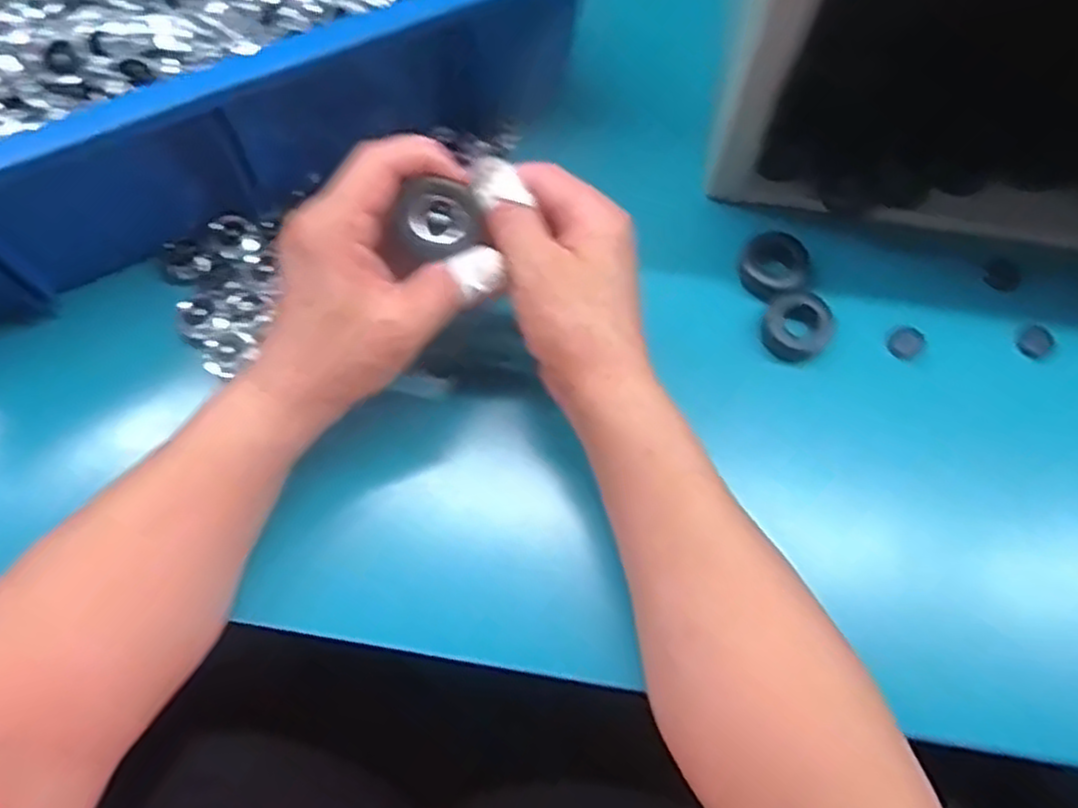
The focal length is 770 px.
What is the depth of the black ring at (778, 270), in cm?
43.1
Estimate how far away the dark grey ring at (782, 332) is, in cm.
41.7
